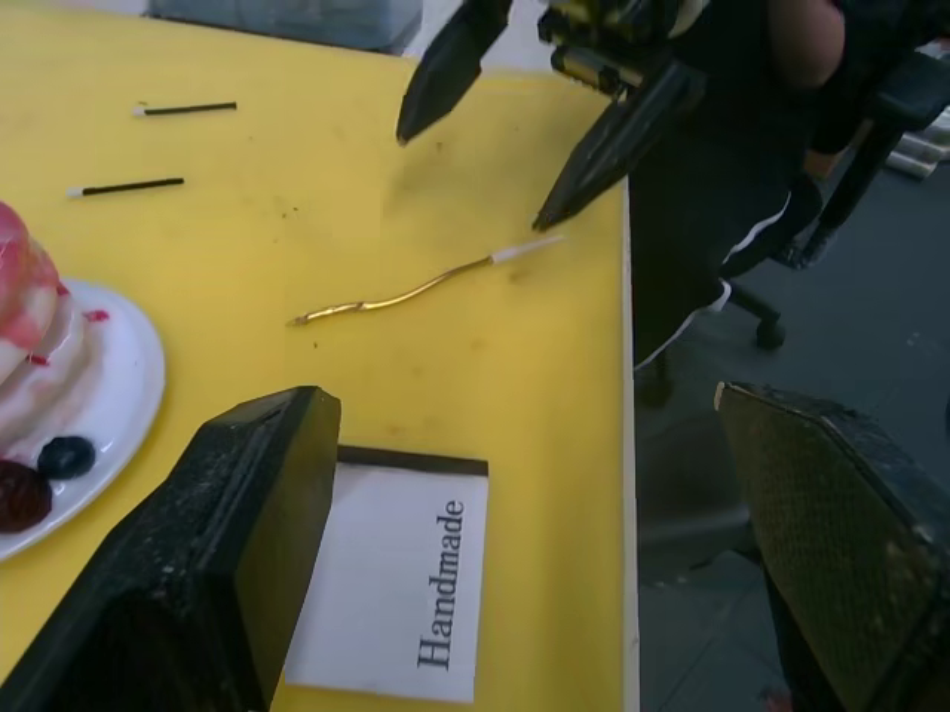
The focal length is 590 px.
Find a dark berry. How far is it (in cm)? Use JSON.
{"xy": [67, 459], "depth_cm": 17.2}
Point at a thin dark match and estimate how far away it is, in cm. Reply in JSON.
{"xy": [166, 181], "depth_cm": 28.9}
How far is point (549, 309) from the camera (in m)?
0.26
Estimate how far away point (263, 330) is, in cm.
23.4
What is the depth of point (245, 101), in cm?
35.1
